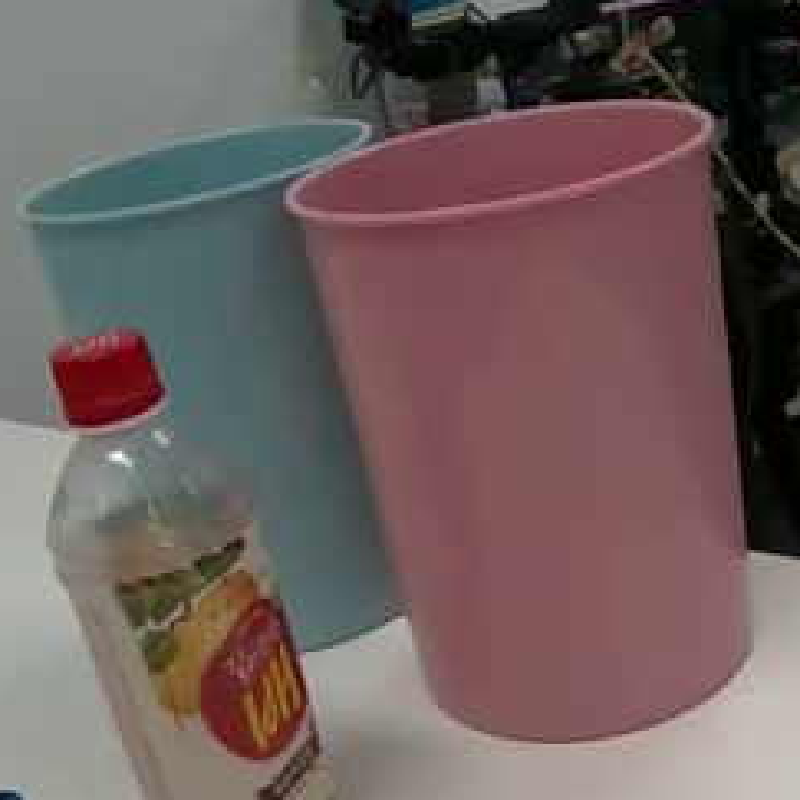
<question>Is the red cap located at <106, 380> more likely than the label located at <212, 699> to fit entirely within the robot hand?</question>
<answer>Yes</answer>
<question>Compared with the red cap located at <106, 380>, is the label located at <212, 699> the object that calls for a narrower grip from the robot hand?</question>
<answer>No</answer>
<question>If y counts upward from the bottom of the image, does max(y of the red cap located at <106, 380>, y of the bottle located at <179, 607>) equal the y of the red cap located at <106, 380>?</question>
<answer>Yes</answer>
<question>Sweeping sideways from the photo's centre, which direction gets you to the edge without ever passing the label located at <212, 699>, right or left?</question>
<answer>Right</answer>
